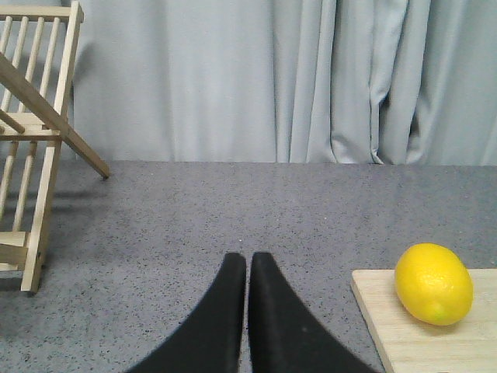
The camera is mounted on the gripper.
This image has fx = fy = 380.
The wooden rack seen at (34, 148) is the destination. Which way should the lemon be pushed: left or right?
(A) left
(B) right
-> A
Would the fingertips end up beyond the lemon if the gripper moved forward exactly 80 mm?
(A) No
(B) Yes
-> A
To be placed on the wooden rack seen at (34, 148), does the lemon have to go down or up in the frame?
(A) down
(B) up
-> B
